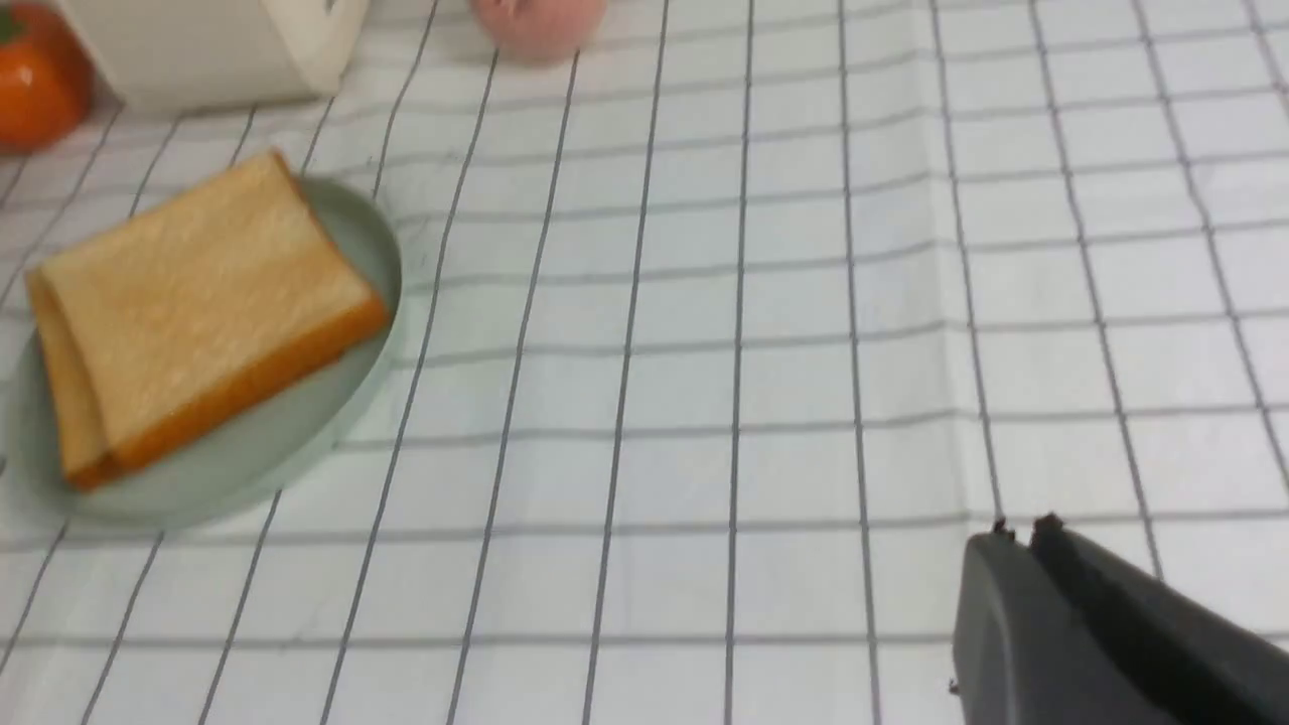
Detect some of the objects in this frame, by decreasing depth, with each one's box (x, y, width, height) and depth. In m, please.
1. red tomato: [0, 3, 93, 149]; 0.508 m
2. white box: [56, 0, 313, 113]; 0.483 m
3. bread slice: [40, 151, 349, 330]; 0.393 m
4. green plate: [6, 178, 397, 351]; 0.390 m
5. bread slice: [26, 269, 92, 221]; 0.375 m

